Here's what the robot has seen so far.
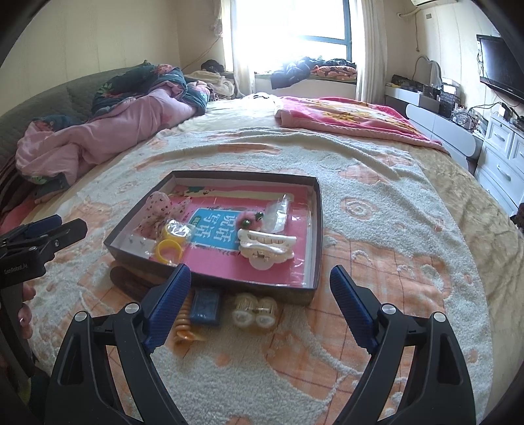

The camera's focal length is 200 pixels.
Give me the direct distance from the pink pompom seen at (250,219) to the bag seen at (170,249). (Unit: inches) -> About 4.6 in
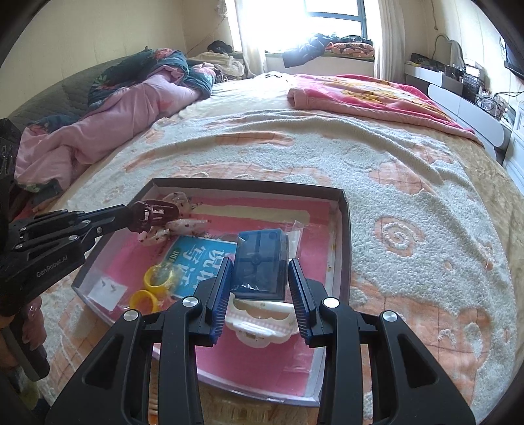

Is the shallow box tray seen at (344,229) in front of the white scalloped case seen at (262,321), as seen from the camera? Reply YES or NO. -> NO
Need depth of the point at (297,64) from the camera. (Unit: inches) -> About 76.5 in
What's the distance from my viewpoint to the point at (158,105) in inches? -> About 27.8 in
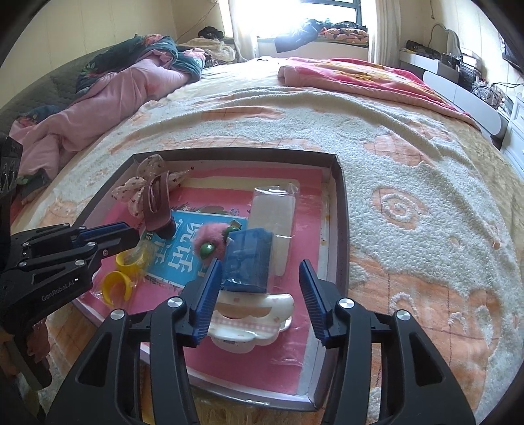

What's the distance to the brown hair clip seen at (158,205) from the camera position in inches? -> About 7.4 in
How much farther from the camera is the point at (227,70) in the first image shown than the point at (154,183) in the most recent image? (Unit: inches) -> 76.4 in
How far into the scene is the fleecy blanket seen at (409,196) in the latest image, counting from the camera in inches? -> About 7.5 in
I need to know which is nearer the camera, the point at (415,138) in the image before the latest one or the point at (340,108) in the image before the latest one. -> The point at (415,138) in the image before the latest one
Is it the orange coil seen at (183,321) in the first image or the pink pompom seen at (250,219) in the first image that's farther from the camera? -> The pink pompom
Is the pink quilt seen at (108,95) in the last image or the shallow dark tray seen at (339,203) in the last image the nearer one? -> The shallow dark tray
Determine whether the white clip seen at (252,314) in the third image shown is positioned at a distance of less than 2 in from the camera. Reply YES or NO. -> NO
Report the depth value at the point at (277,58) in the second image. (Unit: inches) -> About 77.1 in
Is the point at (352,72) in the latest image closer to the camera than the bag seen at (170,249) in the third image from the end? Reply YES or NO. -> NO
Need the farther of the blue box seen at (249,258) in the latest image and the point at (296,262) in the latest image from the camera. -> The point at (296,262) in the latest image
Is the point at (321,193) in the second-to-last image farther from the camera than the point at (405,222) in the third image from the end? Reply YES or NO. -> NO
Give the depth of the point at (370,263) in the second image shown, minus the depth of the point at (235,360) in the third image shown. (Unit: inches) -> 3.0 in
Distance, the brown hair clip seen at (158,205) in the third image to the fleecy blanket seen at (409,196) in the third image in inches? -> About 11.2 in
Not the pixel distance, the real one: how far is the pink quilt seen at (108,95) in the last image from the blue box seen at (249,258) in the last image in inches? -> About 34.1 in
